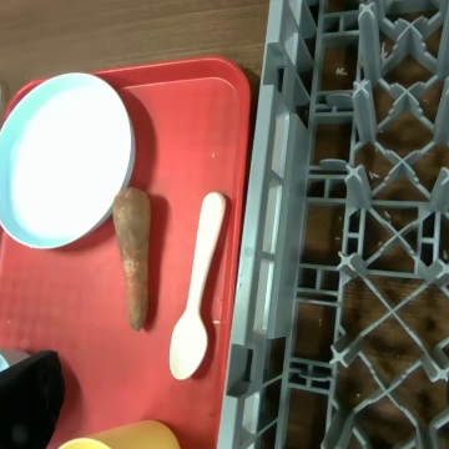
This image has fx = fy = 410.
Depth reading at the long brown food stick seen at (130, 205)? Roughly is fine. Write numbers in words.
fourteen inches
Tell me the sideways distance I'd have to cover to line up with the long brown food stick. Roughly is fine. Write numbers in words.
left four inches
